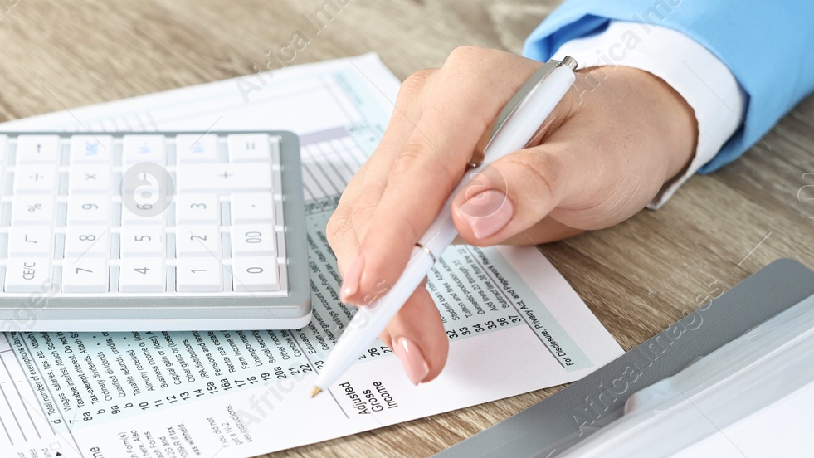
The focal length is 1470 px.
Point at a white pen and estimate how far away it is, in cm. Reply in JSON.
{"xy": [443, 227], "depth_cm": 42.5}
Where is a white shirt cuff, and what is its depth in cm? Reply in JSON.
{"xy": [678, 75], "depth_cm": 49.8}
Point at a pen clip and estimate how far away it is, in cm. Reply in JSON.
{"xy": [517, 104], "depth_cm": 44.0}
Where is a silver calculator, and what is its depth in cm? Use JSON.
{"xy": [21, 235], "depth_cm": 43.6}
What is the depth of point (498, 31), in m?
0.562
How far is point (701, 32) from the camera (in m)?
0.500
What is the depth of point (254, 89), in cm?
53.2
